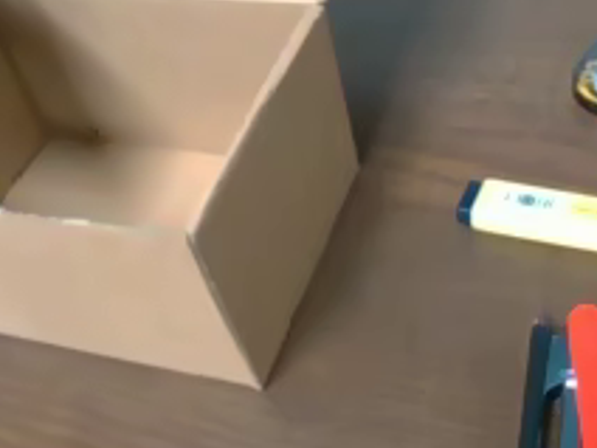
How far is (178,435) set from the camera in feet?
1.248

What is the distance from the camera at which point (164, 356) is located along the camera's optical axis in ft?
1.293

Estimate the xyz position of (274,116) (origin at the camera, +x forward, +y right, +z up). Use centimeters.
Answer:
(36.0, -0.8, 4.1)

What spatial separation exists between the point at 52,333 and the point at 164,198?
0.096 metres

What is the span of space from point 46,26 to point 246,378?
207 millimetres

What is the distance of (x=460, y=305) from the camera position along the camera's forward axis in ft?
1.281

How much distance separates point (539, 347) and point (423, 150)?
0.139 meters

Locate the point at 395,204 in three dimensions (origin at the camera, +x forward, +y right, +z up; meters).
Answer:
(0.438, 0.047, 0.009)

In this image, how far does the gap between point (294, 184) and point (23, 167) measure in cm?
19.7

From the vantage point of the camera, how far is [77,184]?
1.633ft

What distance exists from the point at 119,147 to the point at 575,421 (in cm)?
29.6

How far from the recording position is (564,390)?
33.5 cm

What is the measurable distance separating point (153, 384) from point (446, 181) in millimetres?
167

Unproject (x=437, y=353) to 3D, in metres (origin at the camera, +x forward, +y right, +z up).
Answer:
(0.378, 0.059, -0.054)

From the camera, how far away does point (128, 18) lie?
1.448 feet

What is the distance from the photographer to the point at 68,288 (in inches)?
14.66

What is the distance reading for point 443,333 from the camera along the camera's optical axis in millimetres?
384

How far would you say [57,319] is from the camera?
1.319 ft
